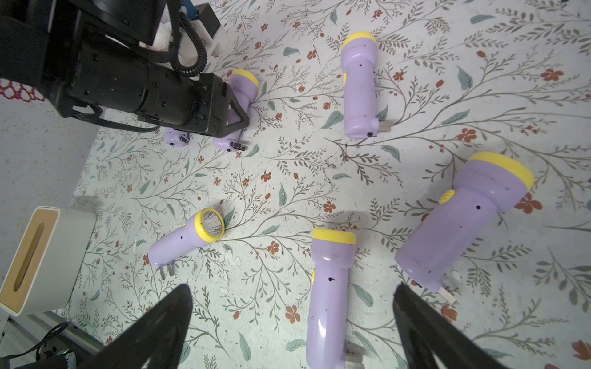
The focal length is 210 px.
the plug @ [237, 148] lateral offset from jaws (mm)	92 left
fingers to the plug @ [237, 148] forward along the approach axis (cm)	25.7
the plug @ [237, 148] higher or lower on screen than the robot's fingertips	higher
